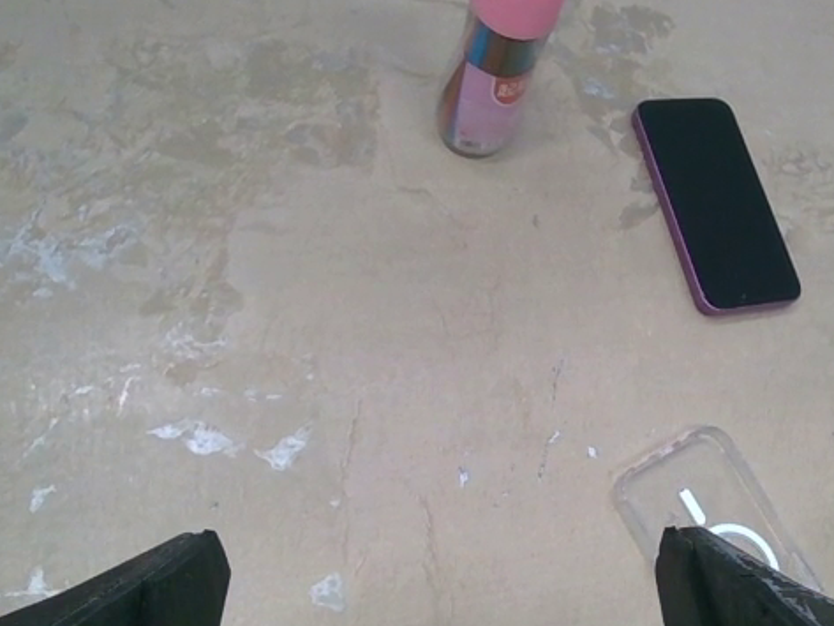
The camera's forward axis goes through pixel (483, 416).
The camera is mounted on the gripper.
With x forward, y right, z down as the camera axes, give the position of the small pink bottle relative to the gripper's fingertips in m.

(0.203, 0.016, -0.201)

What are the coordinates, in m, of the phone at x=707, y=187 in a camera-centered frame with axes x forward, y right, z down?

(0.459, 0.136, -0.139)

